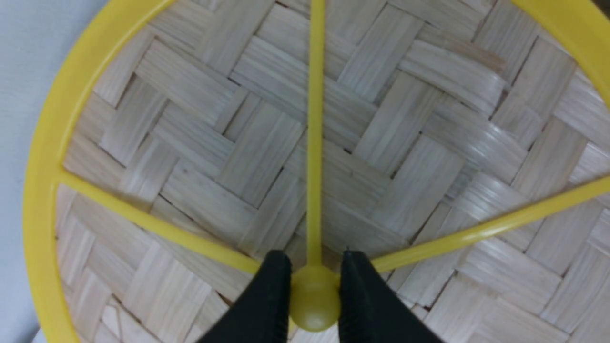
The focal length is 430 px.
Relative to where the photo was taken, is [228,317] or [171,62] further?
[171,62]

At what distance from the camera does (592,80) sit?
11.6 centimetres

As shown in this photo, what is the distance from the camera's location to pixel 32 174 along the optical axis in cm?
13.5

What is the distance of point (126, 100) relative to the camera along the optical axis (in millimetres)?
135

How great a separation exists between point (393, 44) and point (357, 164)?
3.6 centimetres

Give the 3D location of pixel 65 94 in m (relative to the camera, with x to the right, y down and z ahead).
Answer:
(-0.075, -0.025, 0.133)

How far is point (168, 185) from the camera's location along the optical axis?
0.132 m

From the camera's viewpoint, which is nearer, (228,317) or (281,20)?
(228,317)

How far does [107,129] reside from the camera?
13.6cm

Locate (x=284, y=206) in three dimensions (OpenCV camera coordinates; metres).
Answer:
(-0.007, 0.008, 0.125)

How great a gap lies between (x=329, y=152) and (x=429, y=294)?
4.9 cm

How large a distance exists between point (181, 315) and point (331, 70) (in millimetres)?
86

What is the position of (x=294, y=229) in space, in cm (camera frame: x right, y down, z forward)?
(-0.4, 1.5, 12.4)

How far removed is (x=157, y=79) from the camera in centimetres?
13.3

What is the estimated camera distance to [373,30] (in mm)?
124

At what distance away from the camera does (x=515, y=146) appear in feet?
0.388

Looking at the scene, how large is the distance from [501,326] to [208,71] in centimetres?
11.1

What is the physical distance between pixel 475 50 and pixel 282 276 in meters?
0.081

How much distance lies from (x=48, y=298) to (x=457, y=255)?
4.99 inches

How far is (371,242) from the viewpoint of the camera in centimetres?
12.2
